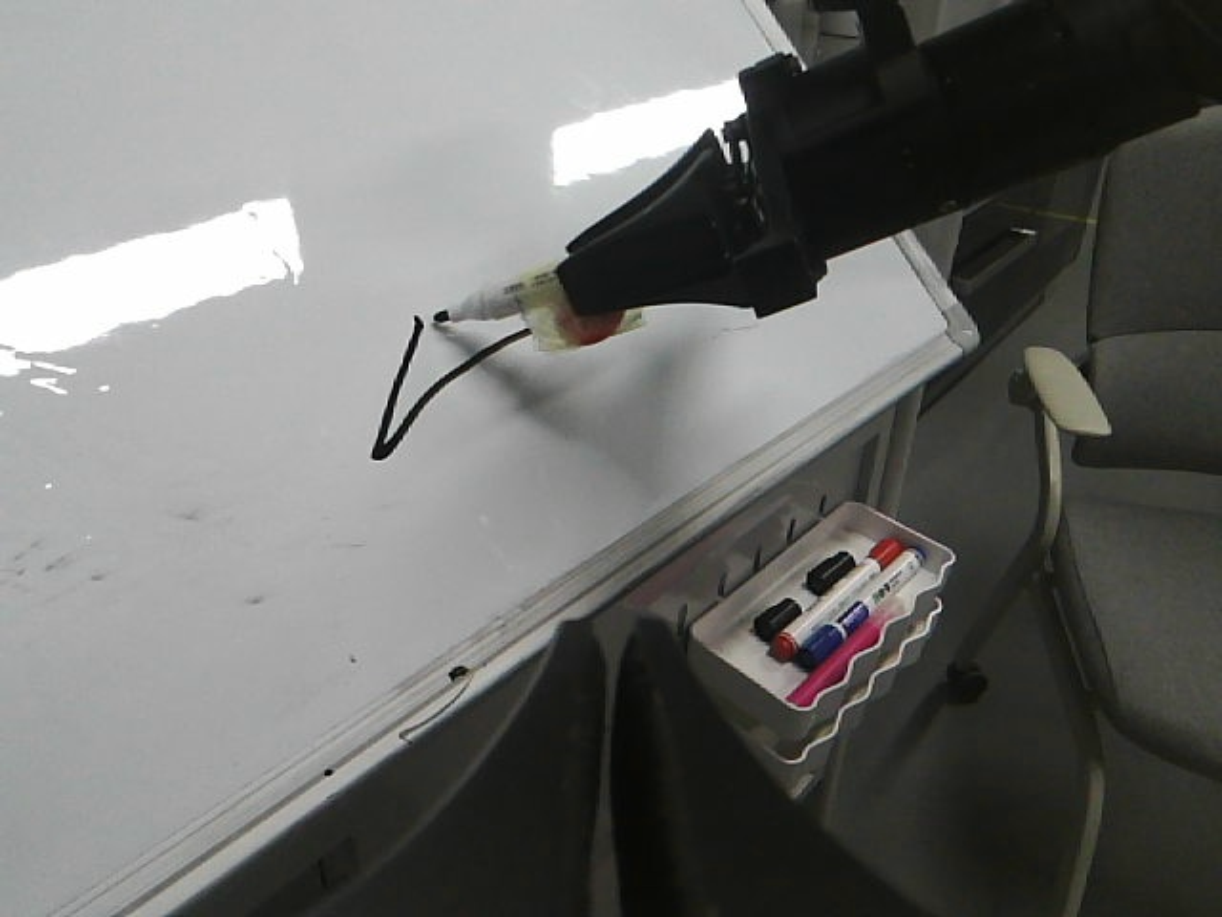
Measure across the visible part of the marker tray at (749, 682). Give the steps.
True size ~ 10.7 cm
Edge pixels: (769, 563), (889, 683)
Size in the image = sqrt((889 - 769)**2 + (683 - 563)**2) = 170 px
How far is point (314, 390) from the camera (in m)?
0.341
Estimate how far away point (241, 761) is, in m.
0.284
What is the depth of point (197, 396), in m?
0.317
